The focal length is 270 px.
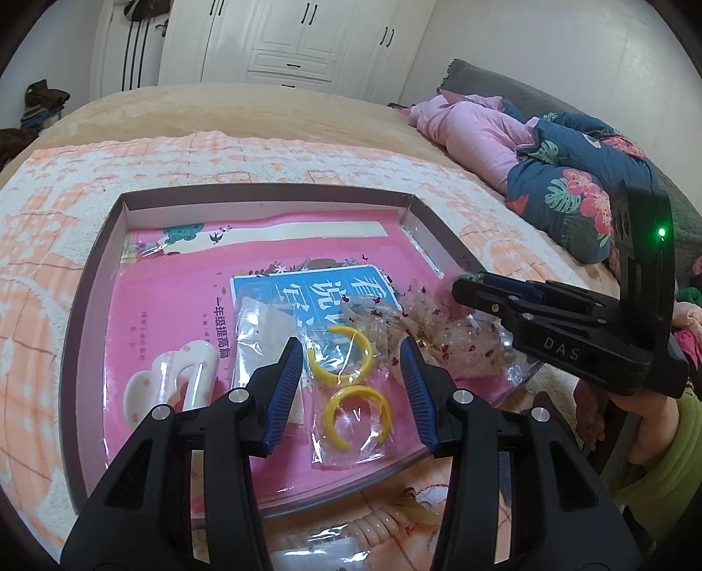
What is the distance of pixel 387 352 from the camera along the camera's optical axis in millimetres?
154

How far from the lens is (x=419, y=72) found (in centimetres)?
205.2

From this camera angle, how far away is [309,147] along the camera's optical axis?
41.7cm

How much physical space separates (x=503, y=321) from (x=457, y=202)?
33.5 cm

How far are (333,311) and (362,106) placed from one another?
4.409ft

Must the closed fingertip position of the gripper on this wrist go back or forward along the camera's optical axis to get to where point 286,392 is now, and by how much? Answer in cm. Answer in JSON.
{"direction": "back", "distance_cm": 4.2}

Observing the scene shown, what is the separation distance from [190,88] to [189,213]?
1.112m

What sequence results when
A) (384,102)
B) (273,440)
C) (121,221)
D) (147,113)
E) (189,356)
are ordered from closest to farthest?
(273,440)
(189,356)
(121,221)
(147,113)
(384,102)

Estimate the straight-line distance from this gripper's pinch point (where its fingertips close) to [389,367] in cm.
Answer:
3.6

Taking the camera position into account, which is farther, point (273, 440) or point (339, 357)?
point (339, 357)

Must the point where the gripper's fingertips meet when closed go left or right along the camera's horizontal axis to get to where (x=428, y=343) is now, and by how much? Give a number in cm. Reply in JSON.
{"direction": "right", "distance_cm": 4.8}

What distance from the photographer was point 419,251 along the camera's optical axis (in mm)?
279

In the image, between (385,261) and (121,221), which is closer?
(121,221)

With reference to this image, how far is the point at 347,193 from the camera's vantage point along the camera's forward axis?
0.853 ft

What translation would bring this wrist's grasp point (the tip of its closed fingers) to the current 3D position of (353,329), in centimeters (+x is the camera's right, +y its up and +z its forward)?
(0.2, 0.5, 2.9)

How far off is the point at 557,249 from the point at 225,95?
3.696ft

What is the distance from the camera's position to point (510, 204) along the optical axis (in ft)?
1.923

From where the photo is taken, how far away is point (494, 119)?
661mm

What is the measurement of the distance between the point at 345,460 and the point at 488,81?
2.106 metres

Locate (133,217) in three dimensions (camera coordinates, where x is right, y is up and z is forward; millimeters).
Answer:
(-185, 53, 170)

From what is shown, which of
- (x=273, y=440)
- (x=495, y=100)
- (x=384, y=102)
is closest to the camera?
(x=273, y=440)

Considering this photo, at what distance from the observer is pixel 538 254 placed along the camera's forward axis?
406 mm

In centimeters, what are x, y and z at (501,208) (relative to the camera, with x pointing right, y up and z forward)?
(33.6, 15.9, 52.1)

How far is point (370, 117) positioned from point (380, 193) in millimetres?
874

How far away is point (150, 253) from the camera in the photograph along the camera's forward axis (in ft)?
0.557

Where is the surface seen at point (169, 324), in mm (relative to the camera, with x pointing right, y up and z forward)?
(-113, -28, 139)
